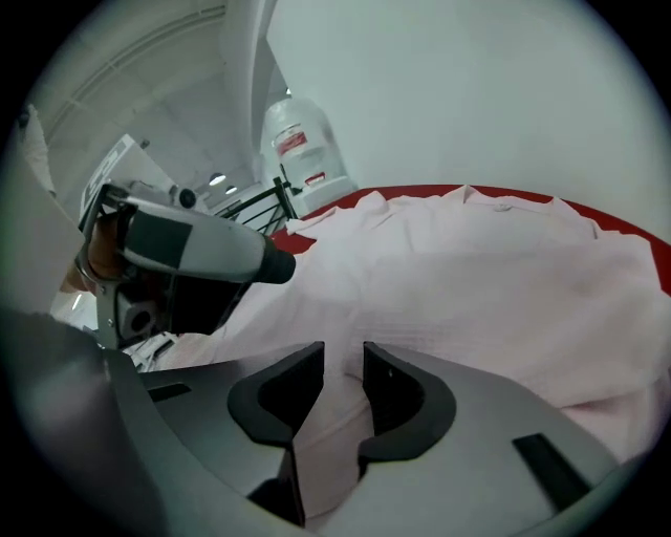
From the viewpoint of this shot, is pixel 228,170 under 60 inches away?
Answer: Nope
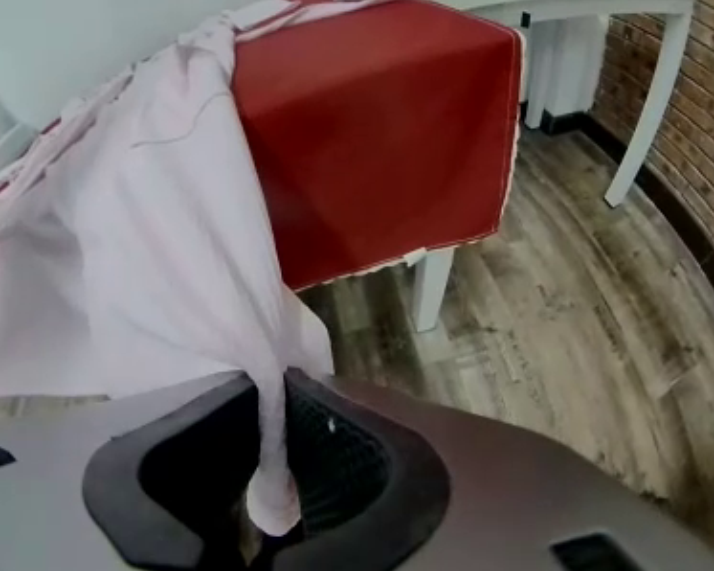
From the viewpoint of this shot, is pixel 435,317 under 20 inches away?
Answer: Nope
